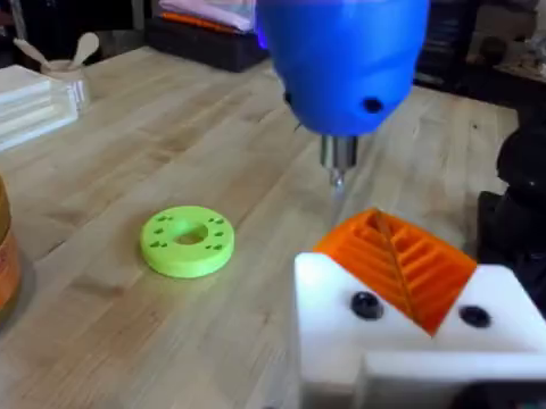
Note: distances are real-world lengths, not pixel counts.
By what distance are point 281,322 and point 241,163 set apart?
0.865 ft

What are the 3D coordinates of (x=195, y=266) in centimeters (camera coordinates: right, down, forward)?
(-7.0, 5.6, 37.2)

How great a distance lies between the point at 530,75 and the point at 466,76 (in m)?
0.205

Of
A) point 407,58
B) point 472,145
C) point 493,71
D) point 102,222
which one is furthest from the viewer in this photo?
point 493,71

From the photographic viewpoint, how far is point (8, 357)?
30.1cm

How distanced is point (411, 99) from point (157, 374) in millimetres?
738

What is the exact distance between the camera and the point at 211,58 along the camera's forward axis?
2.688 feet

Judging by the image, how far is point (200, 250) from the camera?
1.254 ft

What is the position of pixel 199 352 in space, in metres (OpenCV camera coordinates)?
(-0.057, 0.115, 0.321)

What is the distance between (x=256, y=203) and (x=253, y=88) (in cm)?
36.6

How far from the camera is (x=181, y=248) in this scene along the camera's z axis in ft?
1.255

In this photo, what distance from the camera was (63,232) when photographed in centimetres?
41.3

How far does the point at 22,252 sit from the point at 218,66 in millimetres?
553

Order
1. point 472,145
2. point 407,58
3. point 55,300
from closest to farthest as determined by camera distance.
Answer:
point 407,58, point 55,300, point 472,145

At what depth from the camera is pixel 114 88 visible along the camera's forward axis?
0.708m

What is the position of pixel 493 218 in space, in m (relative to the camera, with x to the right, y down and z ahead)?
(0.243, 0.016, 0.458)

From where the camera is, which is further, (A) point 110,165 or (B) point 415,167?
(B) point 415,167

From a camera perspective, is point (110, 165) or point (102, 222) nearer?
point (102, 222)

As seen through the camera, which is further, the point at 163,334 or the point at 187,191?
the point at 187,191

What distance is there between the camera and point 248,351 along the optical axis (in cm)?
32.7

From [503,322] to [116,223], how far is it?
0.391 meters

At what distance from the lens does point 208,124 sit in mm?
644

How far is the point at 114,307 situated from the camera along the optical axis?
13.65 inches
